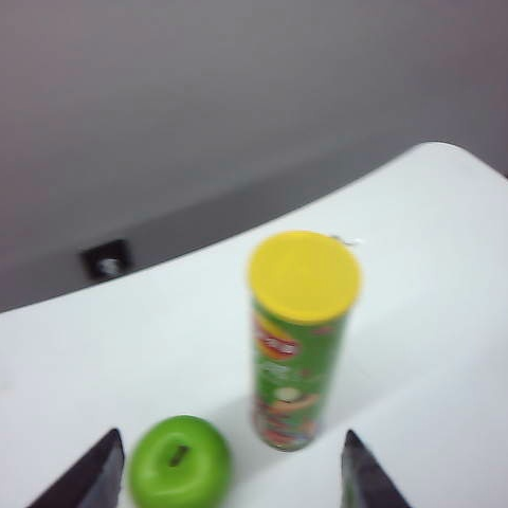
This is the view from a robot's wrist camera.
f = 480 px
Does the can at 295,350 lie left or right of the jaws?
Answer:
Right
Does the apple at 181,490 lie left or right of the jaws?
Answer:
Left
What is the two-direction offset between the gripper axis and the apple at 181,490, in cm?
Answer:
6.2 cm left, then 23.7 cm down
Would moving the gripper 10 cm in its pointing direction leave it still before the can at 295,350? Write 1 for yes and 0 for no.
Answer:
1
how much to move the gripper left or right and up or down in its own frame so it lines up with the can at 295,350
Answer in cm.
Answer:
1.8 cm right, then 10.8 cm down
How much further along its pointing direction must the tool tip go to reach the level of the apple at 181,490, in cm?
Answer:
Approximately 15.7 cm
